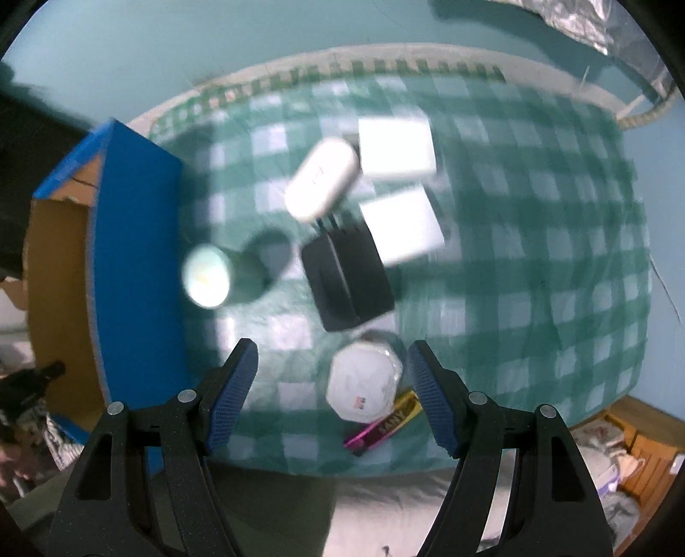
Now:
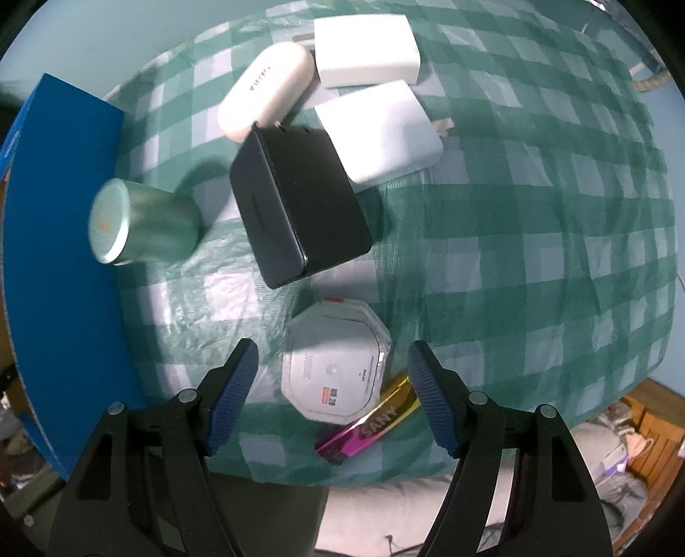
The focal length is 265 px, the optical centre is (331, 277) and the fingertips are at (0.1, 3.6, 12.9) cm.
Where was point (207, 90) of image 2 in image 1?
[267, 163]
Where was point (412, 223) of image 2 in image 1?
[420, 288]
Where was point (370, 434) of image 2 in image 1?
[385, 432]
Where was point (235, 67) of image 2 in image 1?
[290, 146]
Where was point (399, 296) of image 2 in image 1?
[409, 337]
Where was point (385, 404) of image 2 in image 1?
[396, 409]
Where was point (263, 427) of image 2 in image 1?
[303, 428]
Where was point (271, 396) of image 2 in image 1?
[314, 403]
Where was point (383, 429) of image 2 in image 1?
[394, 428]
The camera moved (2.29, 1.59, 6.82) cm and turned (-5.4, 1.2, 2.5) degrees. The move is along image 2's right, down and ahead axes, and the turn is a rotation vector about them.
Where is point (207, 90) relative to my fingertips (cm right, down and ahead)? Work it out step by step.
Match in image 1: (267, 163)
Lens distortion: too large to triangulate
Depth: about 14.5 cm
Right of the camera: about -9.3 cm
Down from the camera: about -14.0 cm
Offset = (right, down, depth) - fingertips = (-9.3, -14.0, 14.5) - (0.1, 3.6, 12.9) = (-9.4, -17.6, 1.6) cm
Between the fingers? no
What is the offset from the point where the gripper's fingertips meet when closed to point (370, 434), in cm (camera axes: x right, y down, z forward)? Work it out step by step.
Match in image 1: (385, 432)
Lens distortion: too large to triangulate
Depth: about 13.9 cm
Right of the camera: about 2.4 cm
Down from the camera: about 9.5 cm
Offset = (right, down, depth) - fingertips = (2.4, 9.5, 13.9) - (0.1, 3.6, 12.9) = (2.3, 5.9, 1.0) cm
Between the fingers? no
